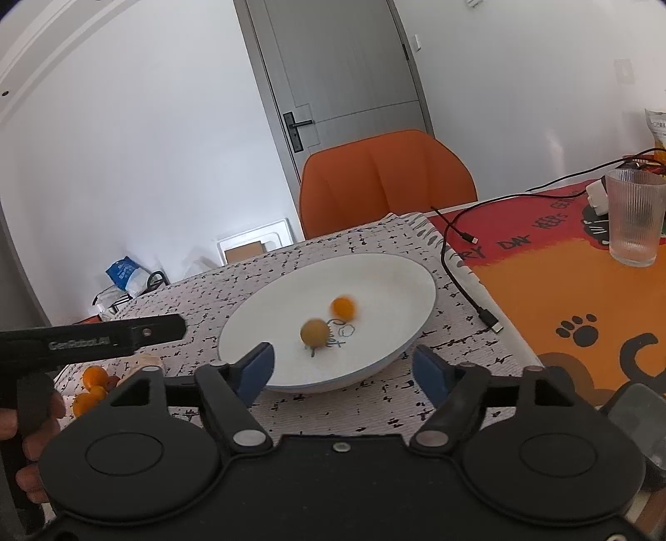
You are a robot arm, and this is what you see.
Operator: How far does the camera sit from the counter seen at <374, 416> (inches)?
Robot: around 7.9 in
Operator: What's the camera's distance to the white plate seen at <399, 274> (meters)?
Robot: around 0.314 m
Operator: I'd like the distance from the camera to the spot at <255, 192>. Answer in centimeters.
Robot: around 173.4 cm
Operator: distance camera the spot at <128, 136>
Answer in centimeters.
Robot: around 149.6 cm
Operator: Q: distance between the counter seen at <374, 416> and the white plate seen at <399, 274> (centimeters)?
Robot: around 15.4 cm
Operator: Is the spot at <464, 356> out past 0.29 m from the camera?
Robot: no
